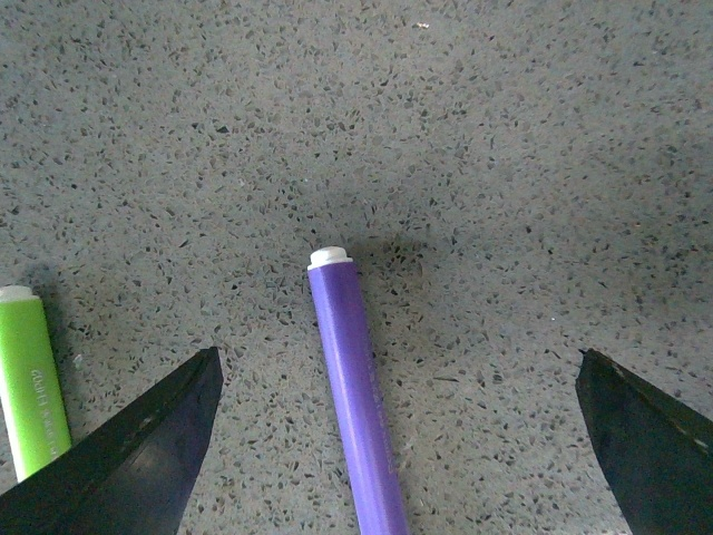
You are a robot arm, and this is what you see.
Operator: Alignment to the green marker, two components please: lateral and vertical. Use centimetres. Format: JSON Count right and down as positive.
Robot: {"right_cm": -11.3, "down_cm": 3.9}
Operator: Given the gripper's current pointing direction, how far ahead of the fingertips is the green marker? Use centimetres. Format: JSON
Robot: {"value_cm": 2.4}
